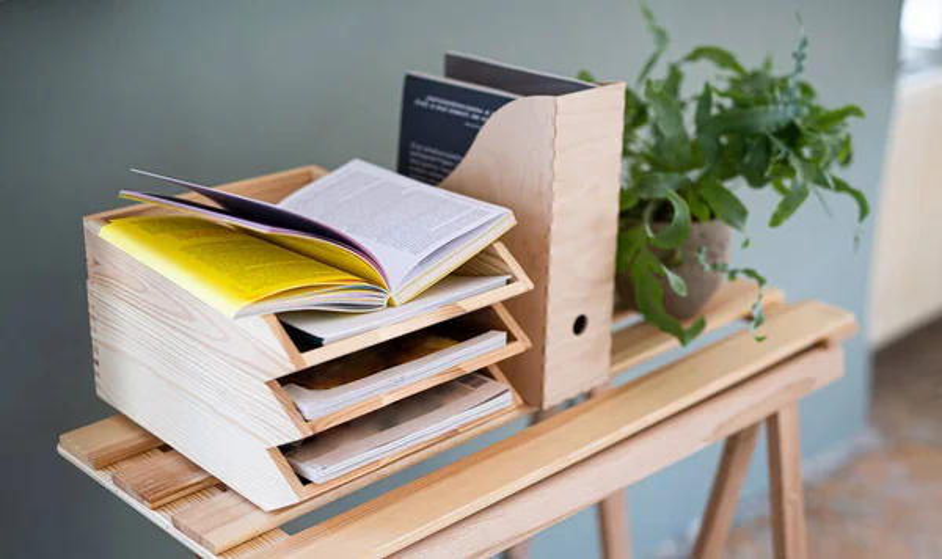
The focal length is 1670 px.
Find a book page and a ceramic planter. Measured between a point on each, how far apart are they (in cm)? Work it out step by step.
Book page: pixel (220, 261), depth ≈ 139.8 cm
Ceramic planter: pixel (686, 270), depth ≈ 175.3 cm
Difference across the image ≈ 43.7 cm
Depth difference = 175.3 - 139.8 = 35.5 cm
Total distance = √(difference across the image² + depth difference²) = √(43.7² + 35.5²) = 56.3 cm
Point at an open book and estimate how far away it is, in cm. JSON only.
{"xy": [311, 242], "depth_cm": 142.5}
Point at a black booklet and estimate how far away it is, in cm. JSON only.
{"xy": [462, 109], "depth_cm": 157.0}
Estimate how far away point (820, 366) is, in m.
1.813
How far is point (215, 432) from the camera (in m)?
1.419
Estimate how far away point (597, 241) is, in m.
1.590
